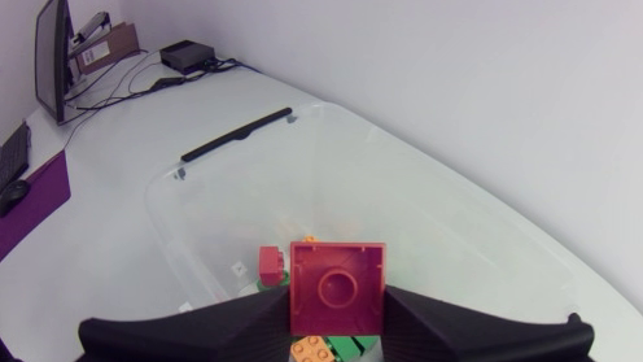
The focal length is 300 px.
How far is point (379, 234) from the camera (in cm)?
29.2
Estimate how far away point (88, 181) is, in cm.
42.5
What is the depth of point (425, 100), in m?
0.474
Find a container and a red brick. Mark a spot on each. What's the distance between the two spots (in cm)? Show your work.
Container: at (458, 222), depth ~ 21.9 cm
Red brick: at (336, 287), depth ~ 9.9 cm
Gap in the image plane ~ 9.6 cm
Depth gap = 21.9 - 9.9 = 12.0 cm
Distance = sqrt(gap in the image plane**2 + depth gap**2) = sqrt(9.6**2 + 12.0**2) = 15.4 cm
